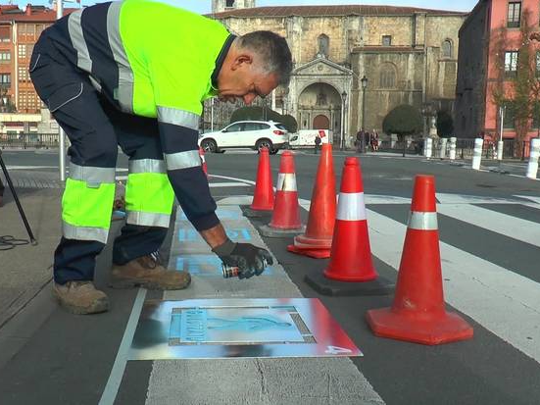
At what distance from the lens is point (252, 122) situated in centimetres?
2993

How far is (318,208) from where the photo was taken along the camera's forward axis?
5137 millimetres

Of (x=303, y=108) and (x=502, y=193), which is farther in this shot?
(x=303, y=108)

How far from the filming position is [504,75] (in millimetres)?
41350

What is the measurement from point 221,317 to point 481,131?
45.6 metres

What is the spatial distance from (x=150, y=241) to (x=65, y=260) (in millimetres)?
590

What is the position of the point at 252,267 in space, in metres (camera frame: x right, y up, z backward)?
(-0.08, -0.31, -2.97)

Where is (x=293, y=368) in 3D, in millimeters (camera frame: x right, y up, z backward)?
(98, -696, -2622)

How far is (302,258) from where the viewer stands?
497 centimetres

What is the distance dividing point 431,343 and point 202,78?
5.55 ft

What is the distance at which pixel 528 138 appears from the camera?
41.6m

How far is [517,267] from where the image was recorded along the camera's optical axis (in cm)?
481

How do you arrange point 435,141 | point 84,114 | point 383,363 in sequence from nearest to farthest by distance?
1. point 383,363
2. point 84,114
3. point 435,141

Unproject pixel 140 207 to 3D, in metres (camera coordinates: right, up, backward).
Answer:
(-0.77, -0.03, -3.66)

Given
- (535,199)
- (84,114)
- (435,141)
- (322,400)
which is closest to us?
(322,400)

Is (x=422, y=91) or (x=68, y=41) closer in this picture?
(x=68, y=41)

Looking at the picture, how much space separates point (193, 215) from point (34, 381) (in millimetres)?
1036

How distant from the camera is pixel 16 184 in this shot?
9.39 meters

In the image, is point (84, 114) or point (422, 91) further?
point (422, 91)

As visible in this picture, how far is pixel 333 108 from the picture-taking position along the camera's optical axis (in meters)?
79.0

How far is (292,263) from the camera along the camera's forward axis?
4.75m

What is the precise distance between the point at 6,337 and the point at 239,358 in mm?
1128

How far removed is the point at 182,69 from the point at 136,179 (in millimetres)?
918
